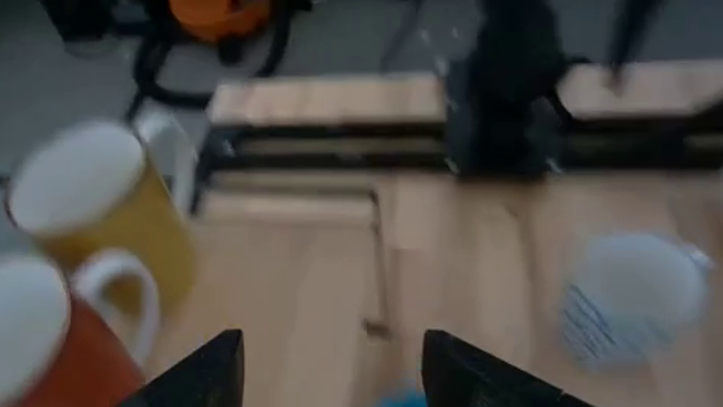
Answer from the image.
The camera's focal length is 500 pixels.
From the camera's viewpoint, on which side of the white handle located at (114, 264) is the pale mug located at (636, 287) located: right or left?

right

With the camera held level facing south, which way from centre lies the white handle, west or east?

east

Were both items moved onto the same ray from the camera without changing their distances, which would be the occluder, the orange mug located at (14, 366) or the pale mug located at (636, 287)?

the orange mug

Would light from a torch held at the orange mug located at (14, 366) have to travel right or left across the picture to reach the pale mug located at (636, 287)?

right

If the gripper ignored the item closer to the image's bottom edge, which of the white handle or the orange mug located at (14, 366) would it pick?

the white handle

Using screen coordinates where y increases downward, is the dy needed to move a cursor from the pale mug located at (636, 287) to the orange mug located at (14, 366) positive or negative?

positive

